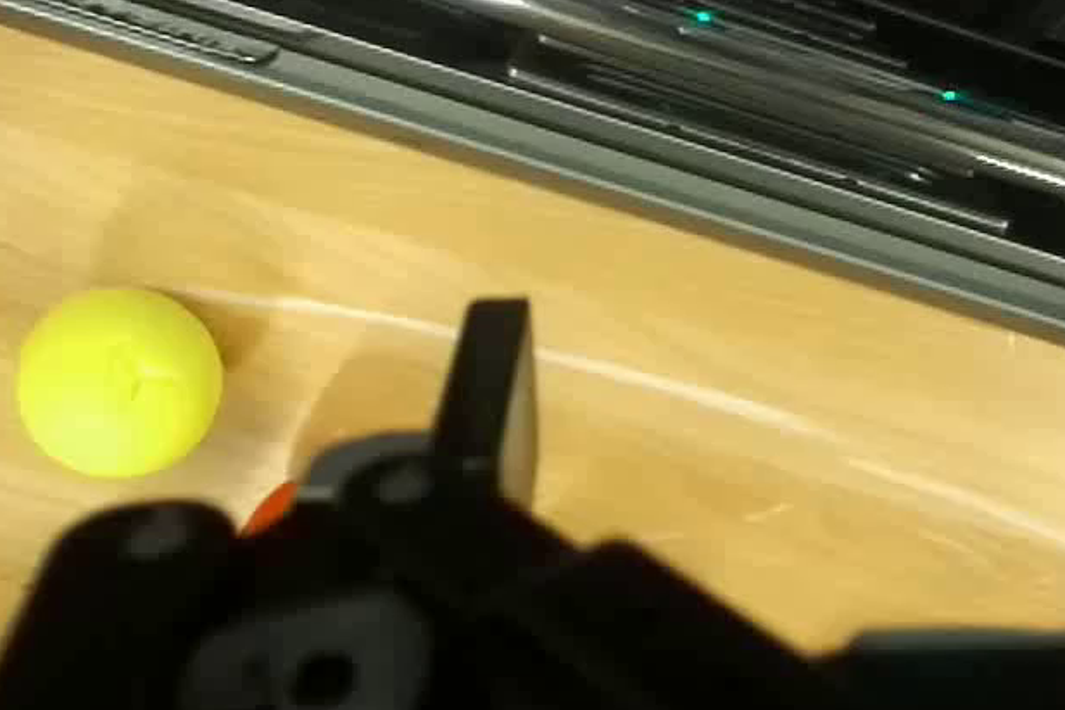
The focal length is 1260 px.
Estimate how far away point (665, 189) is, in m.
0.421
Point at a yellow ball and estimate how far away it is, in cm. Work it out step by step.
Location: (118, 370)
Endpoints: (119, 289), (119, 477)
Size in pixels = 477 - 289 = 188 px
Physical size: about 5.8 cm
Depth = focal length * physical size / size in pixels = 1260 * 5.8 / 188 = 38.9 cm
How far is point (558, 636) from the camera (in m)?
0.089
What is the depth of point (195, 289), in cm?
42.7
